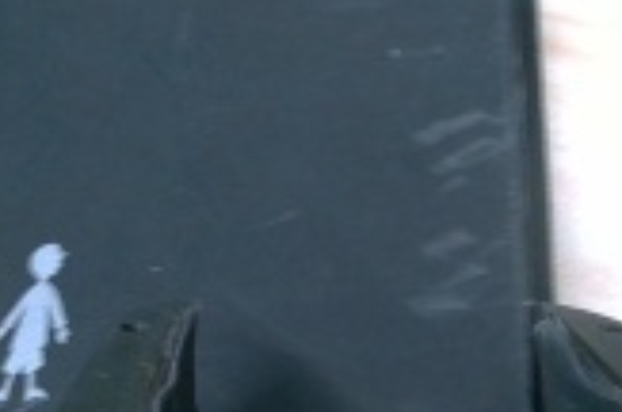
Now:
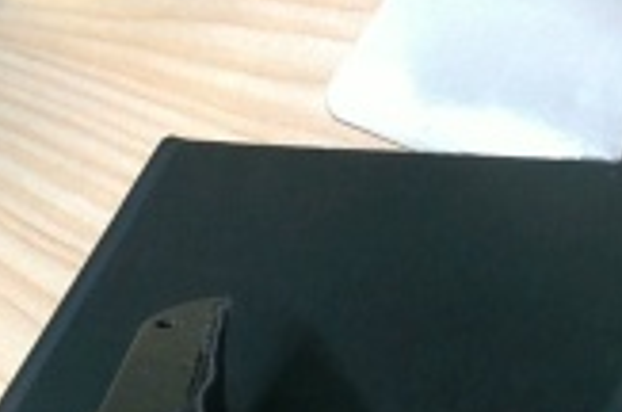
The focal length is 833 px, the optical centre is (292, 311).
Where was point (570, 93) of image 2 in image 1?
out of view
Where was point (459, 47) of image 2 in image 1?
out of view
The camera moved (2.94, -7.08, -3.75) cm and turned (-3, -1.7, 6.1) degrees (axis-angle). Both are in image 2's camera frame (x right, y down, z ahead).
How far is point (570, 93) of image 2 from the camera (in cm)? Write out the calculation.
Match in image 1: out of view, so can't triangulate
Estimated depth ≈ 19.6 cm
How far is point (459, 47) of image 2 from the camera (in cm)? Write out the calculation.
Match in image 1: out of view, so can't triangulate
Estimated depth ≈ 21.3 cm
